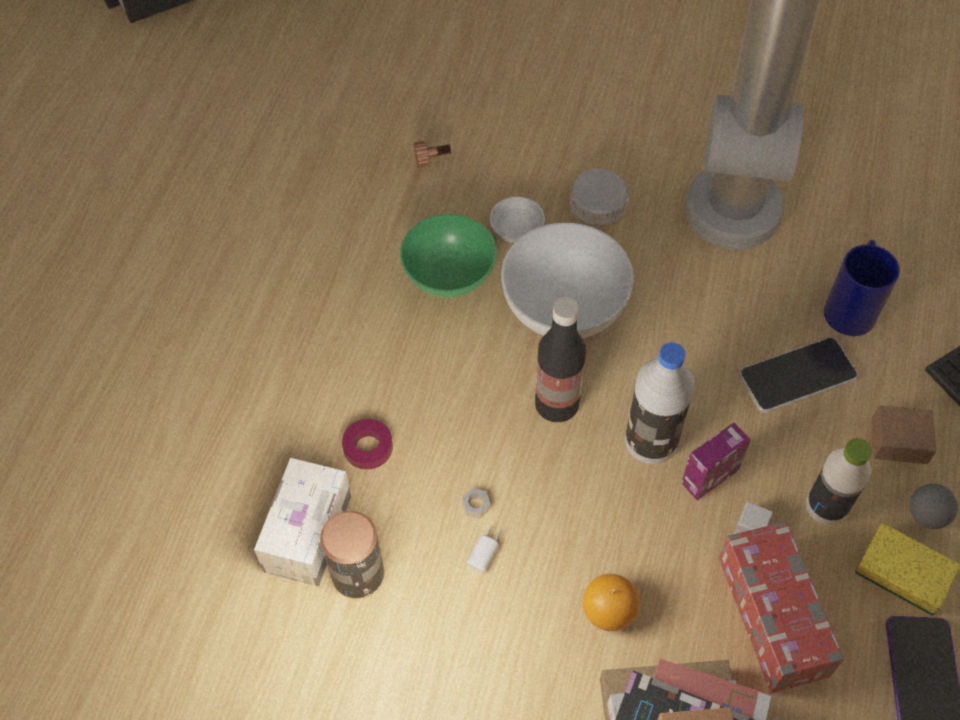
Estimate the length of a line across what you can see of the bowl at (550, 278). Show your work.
Real size ~ 18.1 cm
Endpoints: (501, 275), (632, 285)
Size in the image = sqrt((632 - 501)**2 + (285 - 275)**2) = 131 px
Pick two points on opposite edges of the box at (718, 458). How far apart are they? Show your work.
Real size ~ 10.8 cm
Endpoints: (682, 484), (748, 437)
Size in the image = sqrt((748 - 682)**2 + (484 - 437)**2) = 81 px
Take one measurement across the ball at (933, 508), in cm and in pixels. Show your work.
Real size ~ 5.5 cm
Endpoints: (933, 483), (933, 528)
Size in the image = 528 - 483 = 45 px
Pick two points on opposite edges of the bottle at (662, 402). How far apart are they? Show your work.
Real size ~ 6.7 cm
Endpoints: (633, 397), (688, 408)
Size in the image = sqrt((688 - 633)**2 + (408 - 397)**2) = 56 px
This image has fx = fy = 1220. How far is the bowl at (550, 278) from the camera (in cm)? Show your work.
Depth = focal length * real size / size in the image = 1220 * 18.1 / 131 = 168.6 cm
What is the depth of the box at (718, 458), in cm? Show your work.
Depth = focal length * real size / size in the image = 1220 * 10.8 / 81 = 162.7 cm
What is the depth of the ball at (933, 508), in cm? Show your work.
Depth = focal length * real size / size in the image = 1220 * 5.5 / 45 = 149.1 cm
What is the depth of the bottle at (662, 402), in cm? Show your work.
Depth = focal length * real size / size in the image = 1220 * 6.7 / 56 = 146.0 cm
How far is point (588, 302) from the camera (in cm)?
171.9
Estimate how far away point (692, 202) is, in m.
1.770
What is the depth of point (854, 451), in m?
1.422
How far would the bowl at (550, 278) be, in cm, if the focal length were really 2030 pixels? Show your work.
Depth = focal length * real size / size in the image = 2030 * 18.1 / 131 = 280.5 cm
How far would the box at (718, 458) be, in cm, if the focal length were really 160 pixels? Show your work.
Depth = focal length * real size / size in the image = 160 * 10.8 / 81 = 21.3 cm
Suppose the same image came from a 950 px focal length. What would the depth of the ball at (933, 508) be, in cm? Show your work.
Depth = focal length * real size / size in the image = 950 * 5.5 / 45 = 116.1 cm
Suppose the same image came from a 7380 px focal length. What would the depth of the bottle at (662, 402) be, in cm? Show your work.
Depth = focal length * real size / size in the image = 7380 * 6.7 / 56 = 883.0 cm
